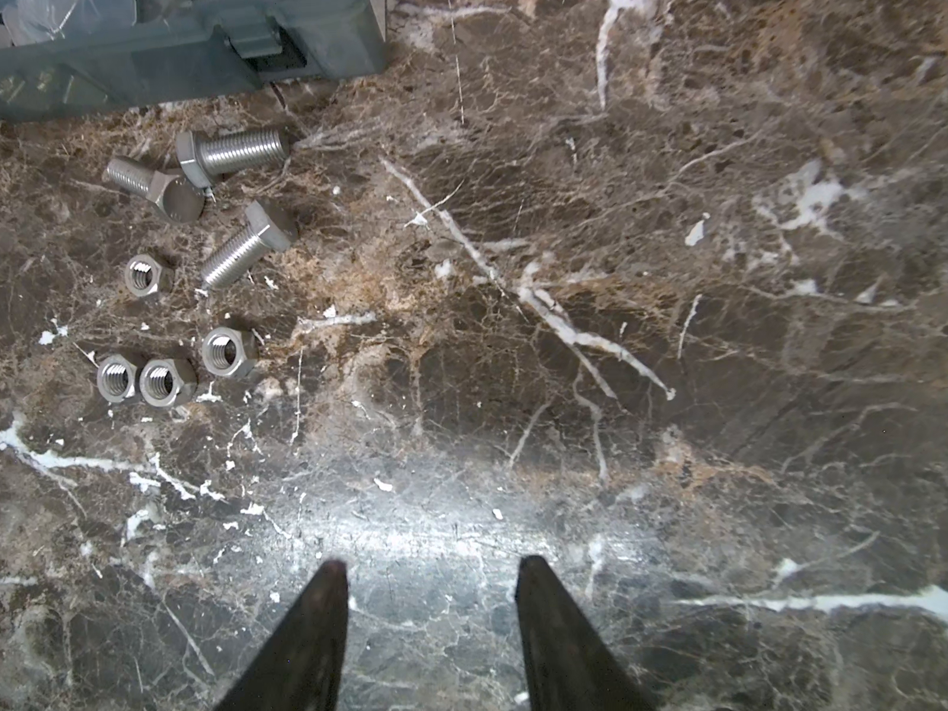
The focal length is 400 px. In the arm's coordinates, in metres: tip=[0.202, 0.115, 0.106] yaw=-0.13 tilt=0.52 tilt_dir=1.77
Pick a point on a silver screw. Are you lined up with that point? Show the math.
Silver screw: pixel (227, 154)
Going straight down, the gripper lands at: (472, 471)
Offset right in the image: about -0.120 m
Offset up in the image: about 0.145 m
Image right, in the arm's axes = (cos(yaw), sin(yaw)) = (cos(-0.13), sin(-0.13)) = (0.992, -0.130)
Image up, in the arm's axes = (-sin(yaw), cos(yaw)) = (0.130, 0.992)
Move = offset right * image right + offset up * image up = -0.120 * (0.992, -0.130) + 0.145 * (0.130, 0.992) = (-0.100, 0.159) m
Goal = tip + move = (0.202, 0.115) + (-0.100, 0.159) = (0.102, 0.274) m
Length of the move = sqrt((-0.100)^2 + 0.159^2) = 0.188 m
Lined up (within 0.02 m)? 0.188 >= 0.02, so no
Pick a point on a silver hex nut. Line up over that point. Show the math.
Silver hex nut: pixel (167, 383)
Going straight down, the gripper lands at: (472, 471)
Offset right in the image: about -0.167 m
Offset up in the image: about 0.038 m
Image right, in the arm's axes = (cos(yaw), sin(yaw)) = (cos(-0.13), sin(-0.13)) = (0.992, -0.130)
Image up, in the arm's axes = (-sin(yaw), cos(yaw)) = (0.130, 0.992)
Move = offset right * image right + offset up * image up = -0.167 * (0.992, -0.130) + 0.038 * (0.130, 0.992) = (-0.161, 0.059) m
Goal = tip + move = (0.202, 0.115) + (-0.161, 0.059) = (0.041, 0.174) m
Length of the move = sqrt((-0.161)^2 + 0.059^2) = 0.171 m
Lined up before moving (within 0.02 m)? 0.171 >= 0.02, so no
